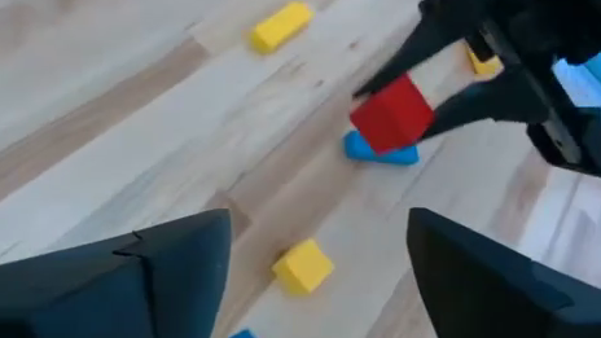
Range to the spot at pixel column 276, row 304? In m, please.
0.330 m

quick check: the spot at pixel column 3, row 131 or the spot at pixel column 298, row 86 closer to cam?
The spot at pixel column 3, row 131

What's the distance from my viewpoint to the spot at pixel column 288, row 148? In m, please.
0.385 m

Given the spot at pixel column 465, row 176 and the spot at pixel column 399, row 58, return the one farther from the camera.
The spot at pixel column 465, row 176

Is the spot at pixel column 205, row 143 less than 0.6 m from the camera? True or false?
True

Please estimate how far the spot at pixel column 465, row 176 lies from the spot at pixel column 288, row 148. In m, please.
0.212 m

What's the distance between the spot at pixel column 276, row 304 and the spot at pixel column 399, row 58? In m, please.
0.207 m

